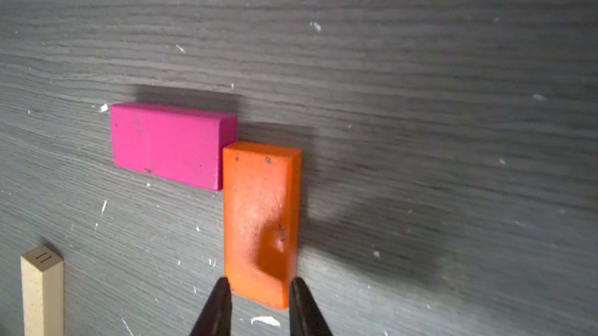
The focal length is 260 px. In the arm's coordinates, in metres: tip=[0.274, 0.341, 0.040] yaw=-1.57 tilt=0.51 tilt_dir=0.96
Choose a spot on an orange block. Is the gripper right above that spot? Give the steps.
Orange block: pixel (260, 220)
Where the gripper would land: (273, 277)
Offset right in the picture ≈ -0.006 m
Offset up in the picture ≈ 0.021 m
Picture right, in the arm's axes = (cos(yaw), sin(yaw)) = (cos(-1.57), sin(-1.57)) = (0.001, -1.000)
Picture up, in the arm's axes = (-sin(yaw), cos(yaw)) = (1.000, 0.001)
Move = offset right × picture right + offset up × picture up = -0.006 × (0.001, -1.000) + 0.021 × (1.000, 0.001) = (0.021, 0.006) m
Target = tip + move = (0.274, 0.341) + (0.021, 0.006) = (0.295, 0.347) m
Distance to move = √(0.021² + 0.006²) = 0.022 m
Lined up (within 0.02 m)? 0.022 ≥ 0.02, so no
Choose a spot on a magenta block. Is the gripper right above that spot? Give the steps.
Magenta block: pixel (166, 146)
Where the gripper would land: (273, 277)
Offset right in the picture ≈ -0.050 m
Offset up in the picture ≈ 0.044 m
Picture right, in the arm's axes = (cos(yaw), sin(yaw)) = (cos(-1.57), sin(-1.57)) = (0.001, -1.000)
Picture up, in the arm's axes = (-sin(yaw), cos(yaw)) = (1.000, 0.001)
Move = offset right × picture right + offset up × picture up = -0.050 × (0.001, -1.000) + 0.044 × (1.000, 0.001) = (0.044, 0.050) m
Target = tip + move = (0.274, 0.341) + (0.044, 0.050) = (0.318, 0.391) m
Distance to move = √(0.044² + 0.050²) = 0.067 m
Lined up (within 0.02 m)? 0.067 ≥ 0.02, so no
